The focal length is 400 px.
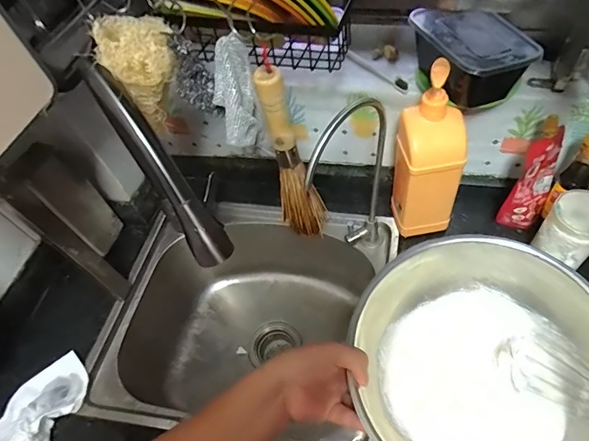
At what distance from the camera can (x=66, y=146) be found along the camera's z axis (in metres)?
0.644

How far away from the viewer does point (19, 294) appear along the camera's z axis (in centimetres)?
70.5

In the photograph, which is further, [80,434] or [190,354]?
[190,354]

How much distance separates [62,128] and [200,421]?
1.550 feet

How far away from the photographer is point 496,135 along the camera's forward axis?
625mm

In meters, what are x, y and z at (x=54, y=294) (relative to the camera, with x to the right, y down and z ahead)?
(-0.409, 0.133, 0.736)

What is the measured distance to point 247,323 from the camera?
0.863 metres

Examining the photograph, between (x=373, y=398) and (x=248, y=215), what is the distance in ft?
1.662

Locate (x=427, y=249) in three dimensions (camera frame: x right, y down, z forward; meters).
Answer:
(0.151, 0.033, 0.436)

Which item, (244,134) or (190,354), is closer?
(244,134)

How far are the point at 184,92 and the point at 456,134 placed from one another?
35.5 centimetres

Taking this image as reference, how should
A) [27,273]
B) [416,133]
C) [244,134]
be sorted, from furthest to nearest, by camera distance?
[27,273]
[416,133]
[244,134]

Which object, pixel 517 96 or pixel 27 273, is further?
pixel 27 273

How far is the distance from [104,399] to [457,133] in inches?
25.63

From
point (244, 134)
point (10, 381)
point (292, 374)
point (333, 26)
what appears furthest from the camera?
point (10, 381)

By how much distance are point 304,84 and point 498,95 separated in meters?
0.284

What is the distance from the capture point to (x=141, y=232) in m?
0.794

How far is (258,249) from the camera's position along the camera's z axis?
3.224ft

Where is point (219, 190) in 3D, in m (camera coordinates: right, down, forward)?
(-0.140, -0.055, 0.812)

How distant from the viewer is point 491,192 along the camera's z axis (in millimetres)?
704

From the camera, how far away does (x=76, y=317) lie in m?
0.698

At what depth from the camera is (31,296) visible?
0.720 m

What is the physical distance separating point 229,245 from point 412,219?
1.022ft
